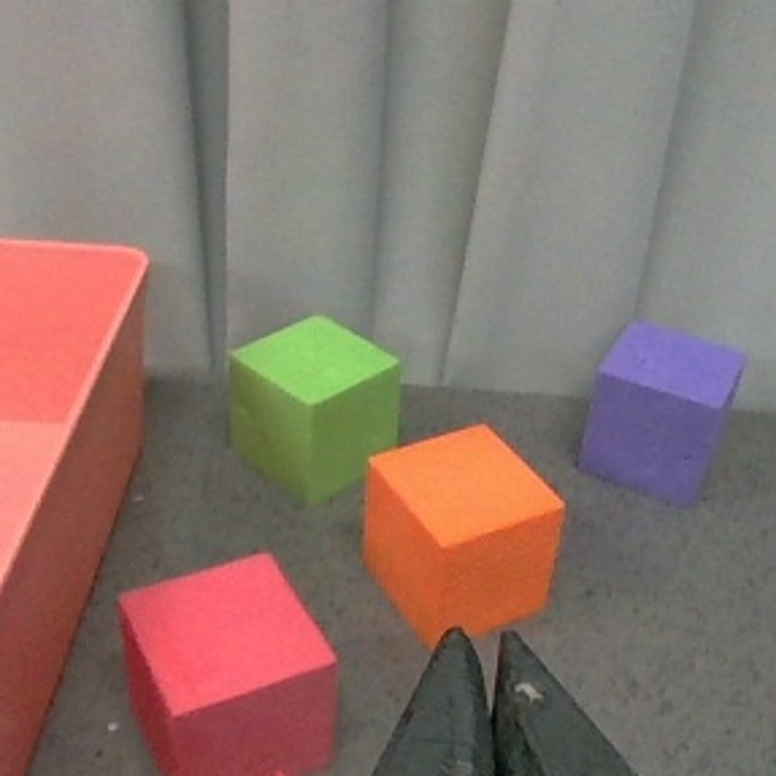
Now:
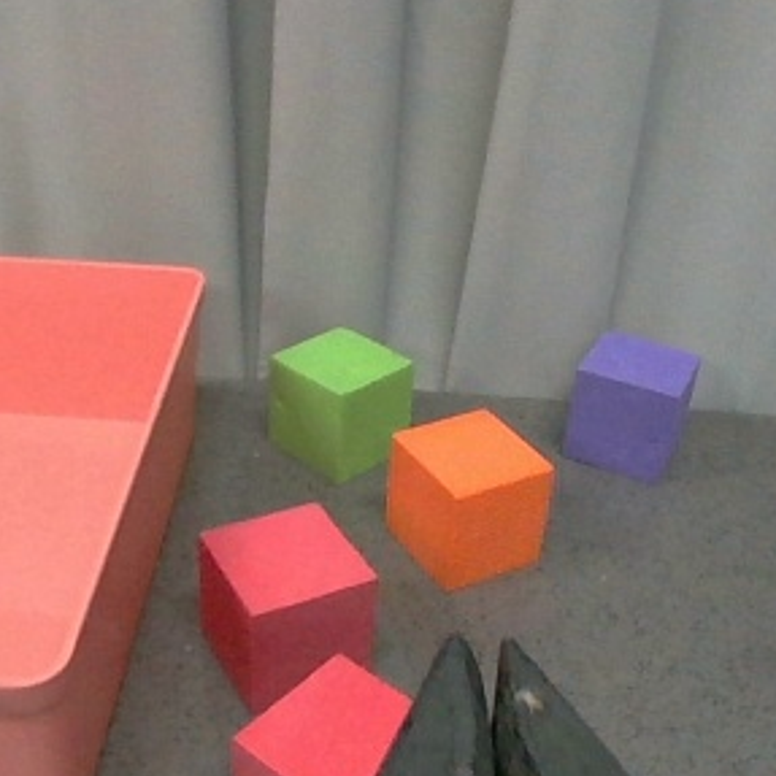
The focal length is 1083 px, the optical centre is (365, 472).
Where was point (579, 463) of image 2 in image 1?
[598, 479]
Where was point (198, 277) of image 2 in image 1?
[140, 258]
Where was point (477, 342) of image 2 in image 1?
[480, 330]
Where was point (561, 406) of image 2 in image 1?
[578, 406]
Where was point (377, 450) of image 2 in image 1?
[354, 466]
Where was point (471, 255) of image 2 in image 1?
[474, 230]
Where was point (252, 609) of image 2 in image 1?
[175, 707]
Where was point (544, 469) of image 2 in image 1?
[552, 505]
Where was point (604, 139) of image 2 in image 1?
[635, 91]
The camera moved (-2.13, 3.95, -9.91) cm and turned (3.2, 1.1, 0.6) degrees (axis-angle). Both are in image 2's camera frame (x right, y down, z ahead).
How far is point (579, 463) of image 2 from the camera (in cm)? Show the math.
Same point in image 1: (598, 479)
Lens distortion: small
With the camera's turn undone = (598, 479) rotated by (-3.2, -1.1, -0.6) degrees = (577, 537)
Shift in y = 537 - 463 = 74 px
Pixels from centre = 537 - 472 = 65 px
Depth = (focal length * move down - pixels from centre * move ahead) / shift = (1083 * 3.95 - 65 * (-9.91)) / 74 = (4277.85 - (-644.15)) / 74 = 4922 / 74 = 66.5 cm
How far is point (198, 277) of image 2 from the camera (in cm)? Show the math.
Same point in image 1: (140, 258)
Lens distortion: small
With the camera's turn undone = (140, 258) rotated by (-3.2, -1.1, -0.6) degrees = (119, 322)
Shift in x = 119 - 198 = -79 px
Pixels from centre = 119 - 365 = -246 px
Depth = (focal length * move right - pixels from centre * move ahead) / shift = (1083 * (-2.13) - (-246) * (-9.91)) / (-79) = (-2306.79 - 2437.86) / (-79) = -4744.65 / (-79) = 60.1 cm
